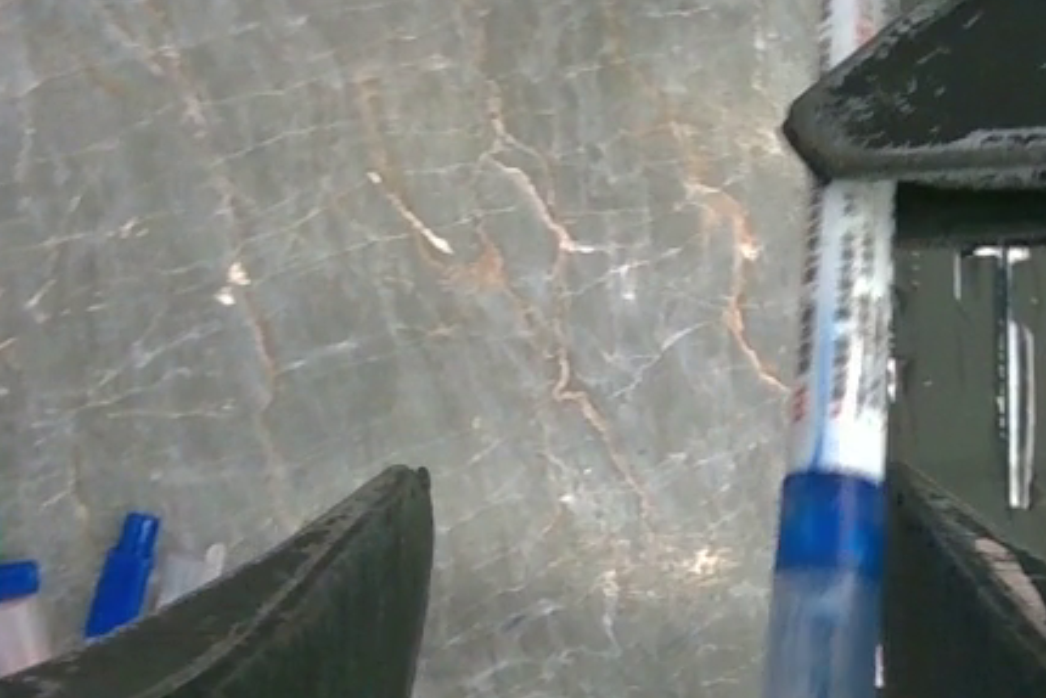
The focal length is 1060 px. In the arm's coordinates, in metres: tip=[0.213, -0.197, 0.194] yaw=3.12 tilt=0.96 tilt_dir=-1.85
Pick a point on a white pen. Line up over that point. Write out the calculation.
White pen: pixel (850, 295)
Going straight down, the gripper lands at: (647, 489)
Error right in the image ≈ 0.013 m
Error up in the image ≈ 0.025 m
Image right, in the arm's axes = (cos(yaw), sin(yaw)) = (cos(3.12), sin(3.12)) = (-1.000, 0.022)
Image up, in the arm's axes = (-sin(yaw), cos(yaw)) = (-0.022, -1.000)
Move = error right × image right + error up × image up = 0.013 × (-1.000, 0.022) + 0.025 × (-0.022, -1.000) = (-0.014, -0.025) m
Target = tip + move = (0.213, -0.197) + (-0.014, -0.025) = (0.199, -0.222) m
Length of the move = √((-0.014)² + (-0.025)²) = 0.029 m
Already lined up (within 0.02 m)? 0.029 ≥ 0.02, so no
